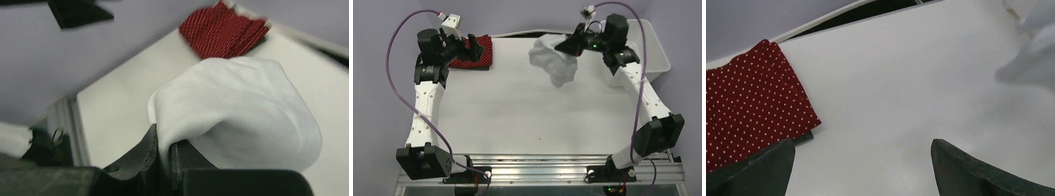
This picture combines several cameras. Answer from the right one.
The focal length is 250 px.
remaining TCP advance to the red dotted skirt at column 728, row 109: 20.7 centimeters.
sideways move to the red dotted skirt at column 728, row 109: Left 24.7 centimeters.
